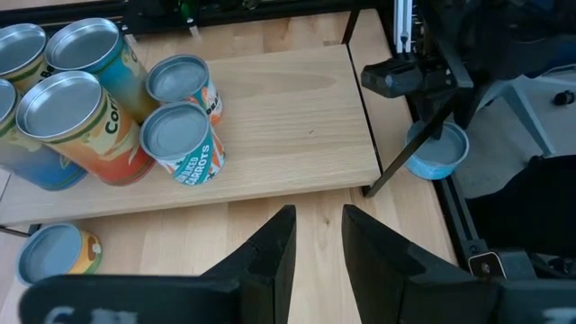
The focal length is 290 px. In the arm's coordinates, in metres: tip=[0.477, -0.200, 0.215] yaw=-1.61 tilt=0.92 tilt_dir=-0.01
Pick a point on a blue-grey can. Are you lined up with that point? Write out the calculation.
Blue-grey can: at (31, 160)
Where the gripper would land if it went straight down: (308, 299)
Offset right in the image: about -0.251 m
Offset up in the image: about 0.102 m
Image right, in the arm's axes = (cos(yaw), sin(yaw)) = (cos(-1.61), sin(-1.61)) = (-0.039, -0.999)
Image up, in the arm's axes = (-sin(yaw), cos(yaw)) = (0.999, -0.039)
Move = offset right * image right + offset up * image up = -0.251 * (-0.039, -0.999) + 0.102 * (0.999, -0.039) = (0.112, 0.247) m
Target = tip + move = (0.477, -0.200) + (0.112, 0.247) = (0.589, 0.047) m
Length of the move = sqrt(0.112^2 + 0.247^2) = 0.271 m
Lined up (within 0.02 m)? 0.271 >= 0.02, so no
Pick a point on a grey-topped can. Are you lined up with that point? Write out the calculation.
Grey-topped can: at (178, 81)
Where the gripper would land if it went straight down: (308, 299)
Offset right in the image: about -0.131 m
Offset up in the image: about 0.193 m
Image right, in the arm's axes = (cos(yaw), sin(yaw)) = (cos(-1.61), sin(-1.61)) = (-0.039, -0.999)
Image up, in the arm's axes = (-sin(yaw), cos(yaw)) = (0.999, -0.039)
Move = offset right * image right + offset up * image up = -0.131 * (-0.039, -0.999) + 0.193 * (0.999, -0.039) = (0.198, 0.123) m
Target = tip + move = (0.477, -0.200) + (0.198, 0.123) = (0.675, -0.077) m
Length of the move = sqrt(0.198^2 + 0.123^2) = 0.233 m
Lined up (within 0.02 m)? 0.233 >= 0.02, so no
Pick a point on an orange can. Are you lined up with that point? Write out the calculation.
Orange can: at (70, 115)
Where the gripper would land if it went straight down: (308, 299)
Offset right in the image: about -0.189 m
Offset up in the image: about 0.116 m
Image right, in the arm's axes = (cos(yaw), sin(yaw)) = (cos(-1.61), sin(-1.61)) = (-0.039, -0.999)
Image up, in the arm's axes = (-sin(yaw), cos(yaw)) = (0.999, -0.039)
Move = offset right * image right + offset up * image up = -0.189 * (-0.039, -0.999) + 0.116 * (0.999, -0.039) = (0.123, 0.184) m
Target = tip + move = (0.477, -0.200) + (0.123, 0.184) = (0.600, -0.016) m
Length of the move = sqrt(0.123^2 + 0.184^2) = 0.221 m
Lined up (within 0.02 m)? 0.221 >= 0.02, so no
